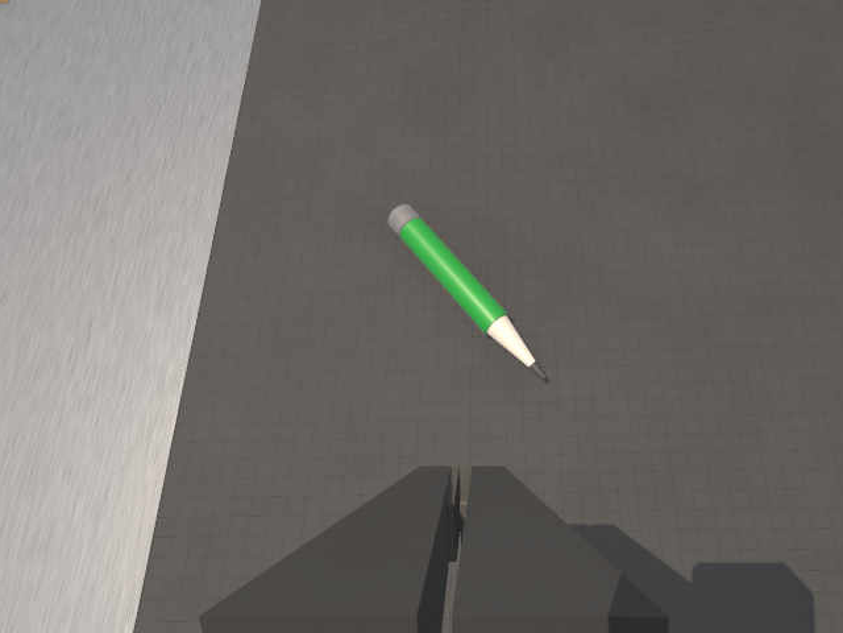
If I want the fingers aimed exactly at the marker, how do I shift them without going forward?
1.4 centimetres to the left and 0.8 centimetres up
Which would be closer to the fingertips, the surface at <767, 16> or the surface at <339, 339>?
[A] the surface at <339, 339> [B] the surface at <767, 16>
[A] the surface at <339, 339>
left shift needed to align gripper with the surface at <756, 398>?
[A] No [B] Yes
[A] No
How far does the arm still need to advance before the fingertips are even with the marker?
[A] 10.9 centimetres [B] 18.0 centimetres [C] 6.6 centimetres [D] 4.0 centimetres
[B] 18.0 centimetres
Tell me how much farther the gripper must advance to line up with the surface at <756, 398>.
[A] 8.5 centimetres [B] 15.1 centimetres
[B] 15.1 centimetres
